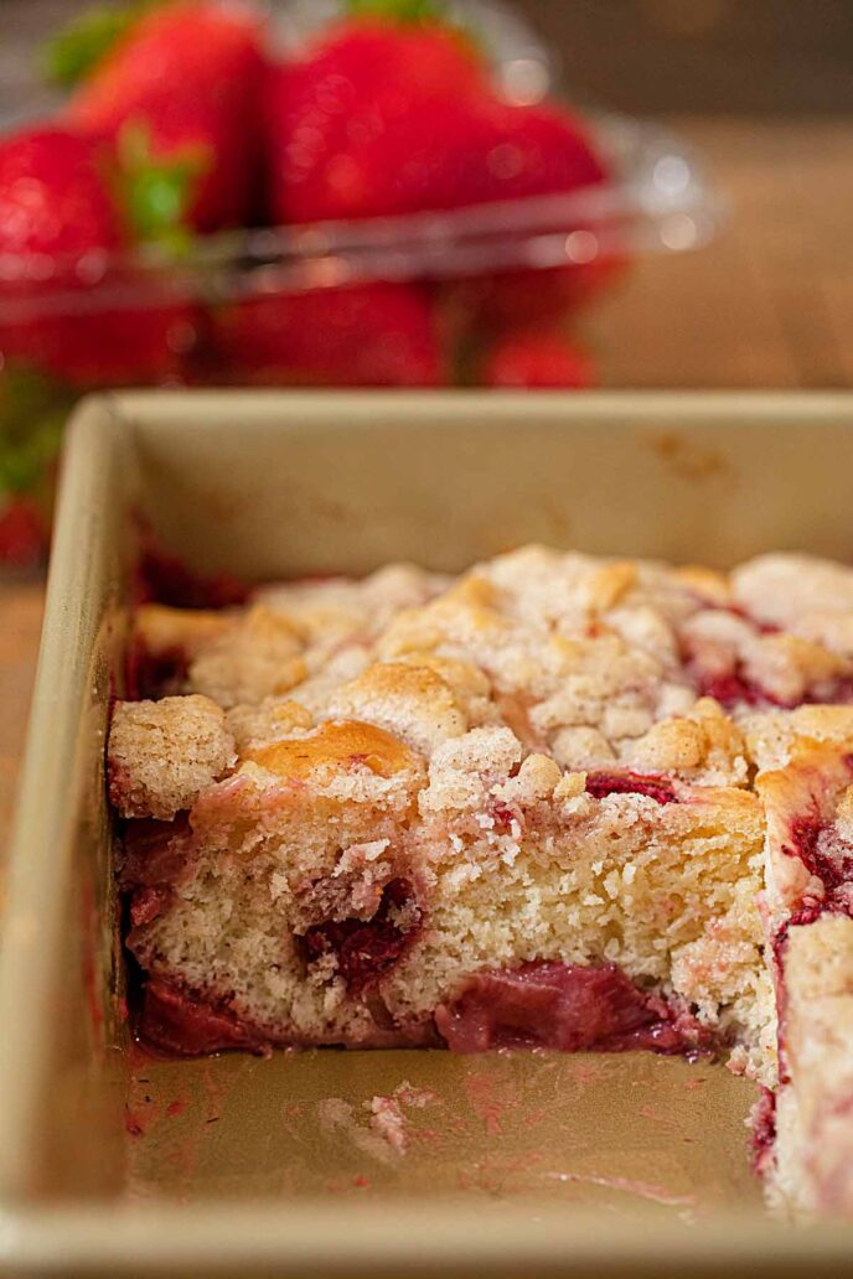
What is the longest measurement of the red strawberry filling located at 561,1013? 1.1 inches
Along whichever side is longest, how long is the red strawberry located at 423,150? 2.0 inches
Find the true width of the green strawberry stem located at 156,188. 0.5 inches
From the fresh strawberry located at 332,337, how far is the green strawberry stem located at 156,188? 1.2 inches
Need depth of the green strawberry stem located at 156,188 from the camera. 12.1 inches
